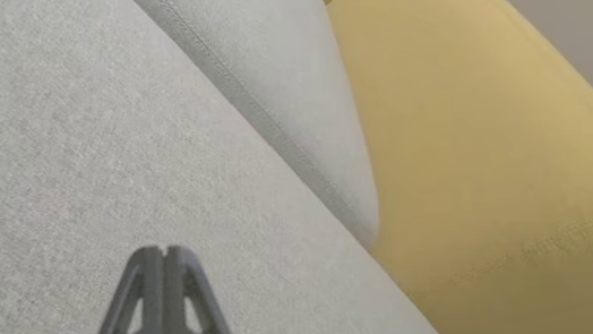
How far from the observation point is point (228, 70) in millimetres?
642

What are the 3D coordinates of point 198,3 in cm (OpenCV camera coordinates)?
(-10.9, -18.2, 62.6)

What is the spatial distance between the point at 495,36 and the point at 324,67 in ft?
1.28

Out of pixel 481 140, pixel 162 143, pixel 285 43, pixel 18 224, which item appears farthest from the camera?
pixel 481 140

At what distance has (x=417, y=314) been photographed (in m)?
0.61

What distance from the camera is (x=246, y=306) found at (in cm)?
29.2

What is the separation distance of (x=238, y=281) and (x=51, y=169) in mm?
124

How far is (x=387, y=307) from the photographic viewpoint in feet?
1.66

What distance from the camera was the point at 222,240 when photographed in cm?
30.7

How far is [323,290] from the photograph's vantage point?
15.41 inches

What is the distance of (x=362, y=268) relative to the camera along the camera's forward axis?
509 millimetres

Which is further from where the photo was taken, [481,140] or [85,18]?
[481,140]

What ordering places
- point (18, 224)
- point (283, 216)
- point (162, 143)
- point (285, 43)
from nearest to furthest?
point (18, 224) → point (162, 143) → point (283, 216) → point (285, 43)

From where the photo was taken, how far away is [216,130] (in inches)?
15.55

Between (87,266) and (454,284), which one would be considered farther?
(454,284)

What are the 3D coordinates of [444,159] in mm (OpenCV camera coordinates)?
(227, -10, 965)

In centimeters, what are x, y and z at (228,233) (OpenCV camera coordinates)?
(-3.9, 3.8, 31.8)

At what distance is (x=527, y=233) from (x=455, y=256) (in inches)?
3.61

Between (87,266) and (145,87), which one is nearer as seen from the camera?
(87,266)

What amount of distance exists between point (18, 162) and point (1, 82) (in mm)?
42

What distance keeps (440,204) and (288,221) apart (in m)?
0.53

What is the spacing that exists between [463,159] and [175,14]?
533 mm

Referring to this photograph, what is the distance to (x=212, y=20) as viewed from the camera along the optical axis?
63.7 centimetres
